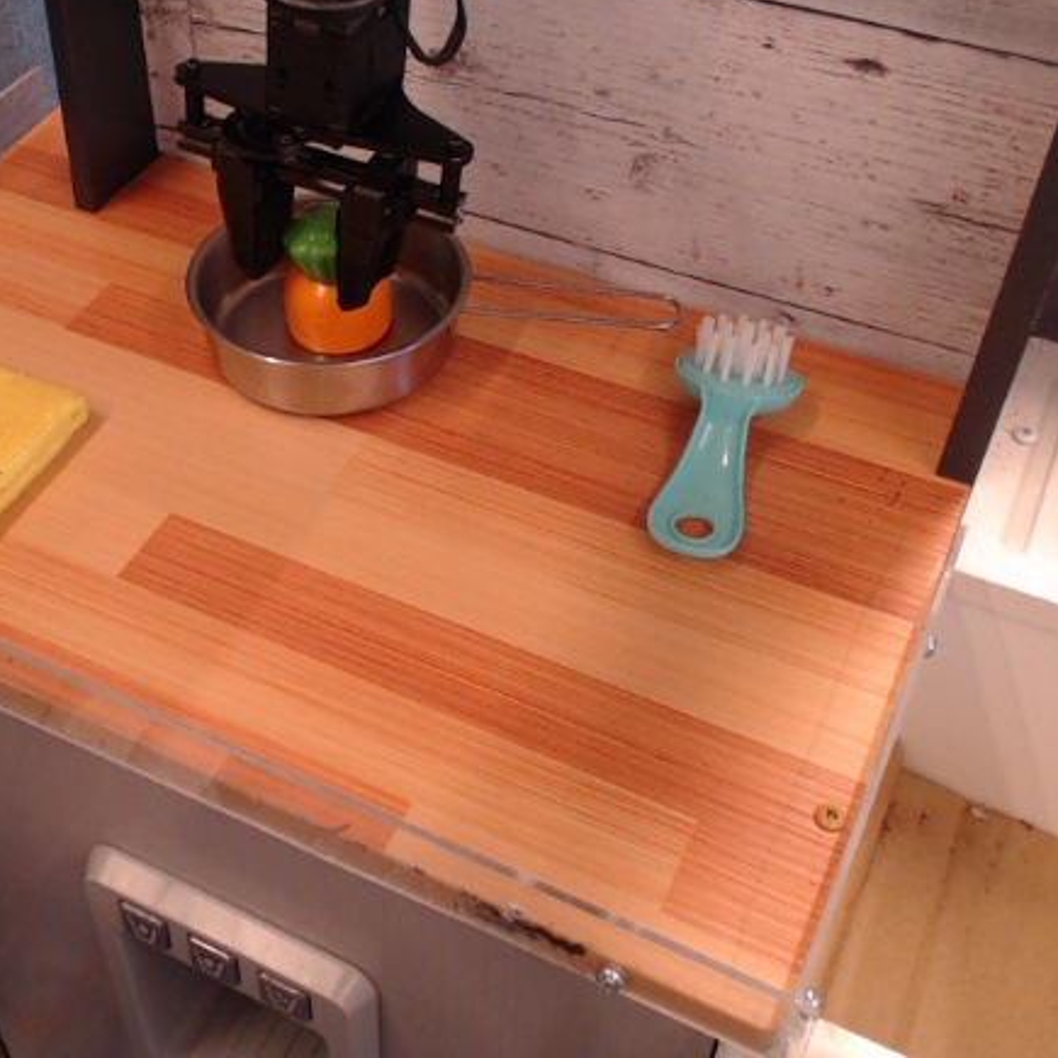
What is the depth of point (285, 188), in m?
0.502
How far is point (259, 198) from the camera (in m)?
0.485
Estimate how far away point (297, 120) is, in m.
0.455
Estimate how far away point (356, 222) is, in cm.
46.7
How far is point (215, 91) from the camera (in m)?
0.465
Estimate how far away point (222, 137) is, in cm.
47.3
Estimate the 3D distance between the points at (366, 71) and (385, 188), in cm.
3.5
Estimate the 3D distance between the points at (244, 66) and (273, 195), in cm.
4.3
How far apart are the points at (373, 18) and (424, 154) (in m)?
0.042
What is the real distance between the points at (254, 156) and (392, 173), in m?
0.047
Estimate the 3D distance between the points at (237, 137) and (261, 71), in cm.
2.3
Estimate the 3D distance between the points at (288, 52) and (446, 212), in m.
0.068
